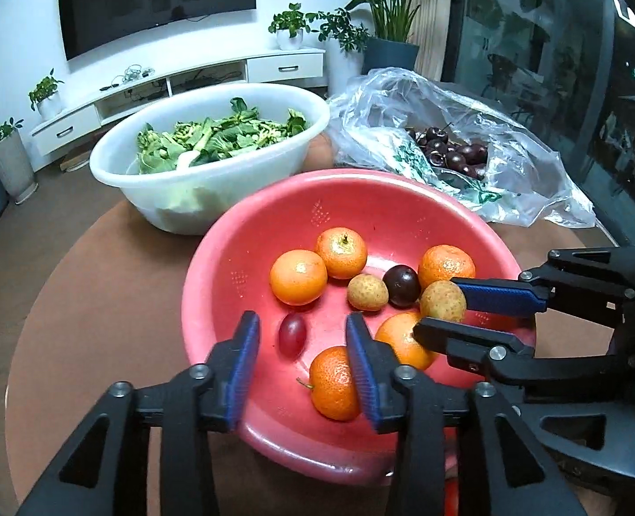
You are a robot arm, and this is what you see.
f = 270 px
I want to know how far the red bowl at (354, 206) is from the camera. [metres] -> 0.223
What is the range offset of the round brown table at (102, 286) behind the brown longan at (442, 301)? [metres] -> 0.061
Say which is more distant from the camera: the dark round fruit at (402, 279) or the red grape at (292, 335). -> dark round fruit
From the viewpoint of this shot, is the point at (233, 237) under 0.074 meters away? -> Nope.
Need to know if the point at (75, 215) is further from the camera than the point at (276, 415). -> Yep.
